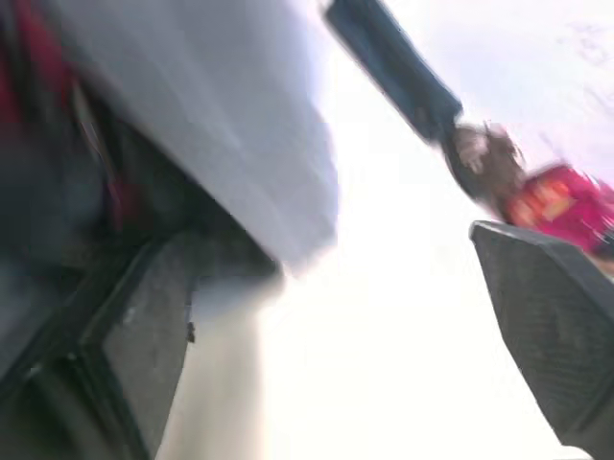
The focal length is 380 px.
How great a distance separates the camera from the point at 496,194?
50.6cm

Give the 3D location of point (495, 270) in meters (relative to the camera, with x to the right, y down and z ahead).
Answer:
(0.042, 0.010, 0.086)

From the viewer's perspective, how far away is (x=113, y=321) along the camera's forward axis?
54mm

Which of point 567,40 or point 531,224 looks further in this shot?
point 567,40

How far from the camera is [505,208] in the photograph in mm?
530

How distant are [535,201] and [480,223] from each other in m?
0.485

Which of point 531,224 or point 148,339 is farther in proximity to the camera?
point 531,224

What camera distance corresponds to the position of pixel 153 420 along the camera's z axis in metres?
0.065

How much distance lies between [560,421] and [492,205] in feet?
1.635

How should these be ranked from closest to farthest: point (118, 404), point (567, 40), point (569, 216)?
point (118, 404), point (569, 216), point (567, 40)

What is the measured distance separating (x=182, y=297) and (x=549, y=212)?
21.55 inches

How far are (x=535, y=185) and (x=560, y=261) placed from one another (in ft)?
1.733

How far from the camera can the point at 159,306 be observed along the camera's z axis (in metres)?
0.069

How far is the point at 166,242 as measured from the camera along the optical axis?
72mm

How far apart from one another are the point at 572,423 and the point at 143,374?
7.2cm

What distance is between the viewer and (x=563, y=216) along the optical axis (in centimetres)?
49.8

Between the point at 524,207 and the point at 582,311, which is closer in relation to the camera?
the point at 582,311

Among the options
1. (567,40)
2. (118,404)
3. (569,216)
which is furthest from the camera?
(567,40)

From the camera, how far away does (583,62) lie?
2.006 feet

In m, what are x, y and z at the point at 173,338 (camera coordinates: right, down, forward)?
(-0.027, 0.022, 0.074)

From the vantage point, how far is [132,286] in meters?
0.060

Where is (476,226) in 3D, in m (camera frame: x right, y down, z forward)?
(0.047, 0.000, 0.106)
